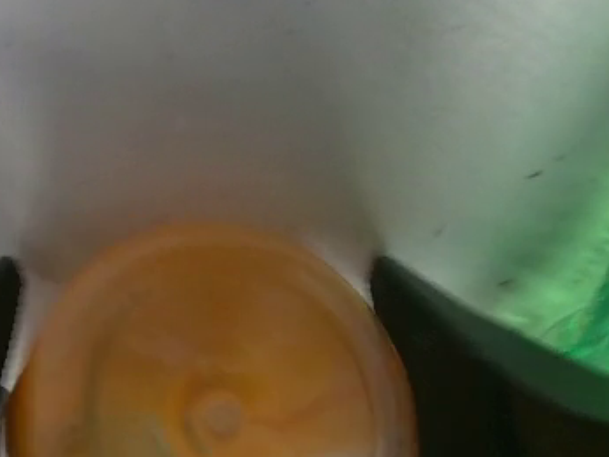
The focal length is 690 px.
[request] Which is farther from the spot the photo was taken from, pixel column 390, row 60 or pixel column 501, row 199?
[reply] pixel column 501, row 199
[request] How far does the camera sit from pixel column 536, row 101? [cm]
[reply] 12.2
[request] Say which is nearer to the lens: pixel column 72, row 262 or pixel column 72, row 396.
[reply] pixel column 72, row 396
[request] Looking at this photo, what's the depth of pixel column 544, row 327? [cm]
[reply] 16.7
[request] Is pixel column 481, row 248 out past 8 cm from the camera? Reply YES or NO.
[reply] YES
